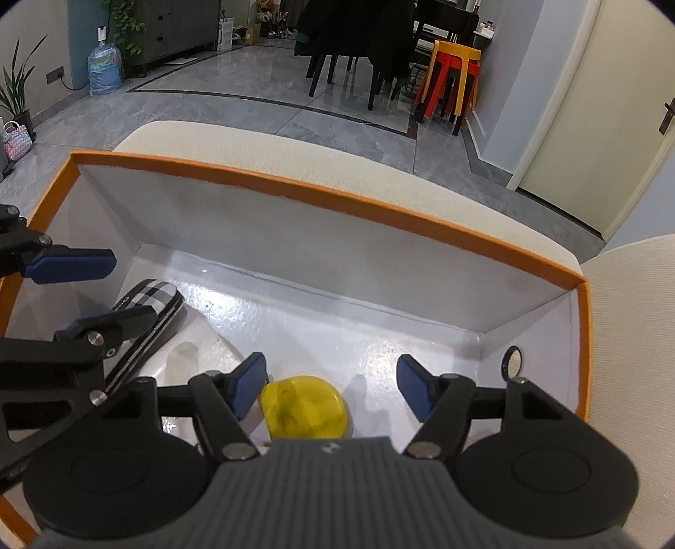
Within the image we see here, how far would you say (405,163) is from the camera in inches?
53.36

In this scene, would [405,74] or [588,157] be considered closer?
[588,157]

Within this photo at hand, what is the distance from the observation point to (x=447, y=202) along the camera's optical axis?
29.4 centimetres

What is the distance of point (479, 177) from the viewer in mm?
1436

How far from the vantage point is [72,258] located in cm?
11.8

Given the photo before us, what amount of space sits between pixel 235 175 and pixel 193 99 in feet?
6.00

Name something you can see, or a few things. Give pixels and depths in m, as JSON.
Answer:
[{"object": "round eyelet", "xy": [510, 362], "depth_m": 0.168}, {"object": "cream sofa cushion", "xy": [295, 148], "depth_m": 0.311}, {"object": "yellow tape measure", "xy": [303, 406], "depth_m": 0.171}, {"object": "box", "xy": [329, 198], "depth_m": 0.124}]

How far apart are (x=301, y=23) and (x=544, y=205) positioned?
1680 mm

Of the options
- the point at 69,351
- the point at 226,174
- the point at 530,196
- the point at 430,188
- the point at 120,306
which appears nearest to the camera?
the point at 69,351

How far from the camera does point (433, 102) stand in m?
1.60

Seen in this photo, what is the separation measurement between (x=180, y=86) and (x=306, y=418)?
2.19 meters

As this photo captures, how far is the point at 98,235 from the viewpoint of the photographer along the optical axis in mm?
169

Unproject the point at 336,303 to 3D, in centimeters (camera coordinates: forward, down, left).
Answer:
(21.3, 1.4, -0.4)

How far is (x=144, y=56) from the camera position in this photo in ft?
5.25

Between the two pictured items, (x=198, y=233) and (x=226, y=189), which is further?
(x=198, y=233)

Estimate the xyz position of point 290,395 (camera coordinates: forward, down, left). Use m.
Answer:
(0.174, 0.064, 0.023)

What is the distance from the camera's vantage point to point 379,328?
0.21m

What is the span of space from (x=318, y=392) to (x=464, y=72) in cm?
188.7
